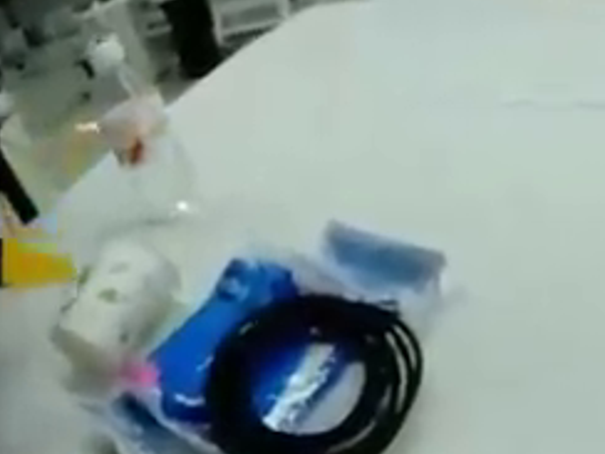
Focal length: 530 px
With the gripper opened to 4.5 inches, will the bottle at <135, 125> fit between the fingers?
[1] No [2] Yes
[2]
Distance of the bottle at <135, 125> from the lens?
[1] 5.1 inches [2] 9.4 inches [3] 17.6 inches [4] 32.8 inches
[3]
